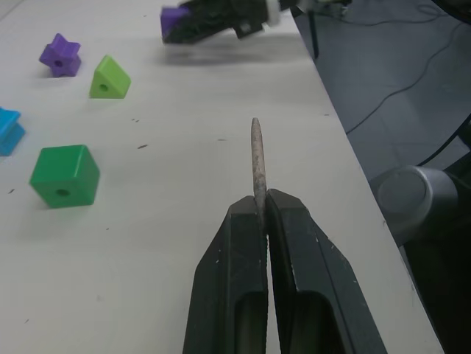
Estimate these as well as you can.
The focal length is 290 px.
[request] If the image were mistakenly rotated a full 360 degrees, which side of centre would the lime block seen at (x=109, y=77) land on, right or left?
[reply] Left
[request] First claim: the green block seen at (x=64, y=175) is nearer the camera than the lime block seen at (x=109, y=77). Second claim: the lime block seen at (x=109, y=77) is nearer the camera than the green block seen at (x=64, y=175). Which is true, the first claim or the second claim?
[reply] The first claim
[request] Would the green block seen at (x=64, y=175) need a longer hook than the lime block seen at (x=109, y=77) to pull it in to the camera?
[reply] No
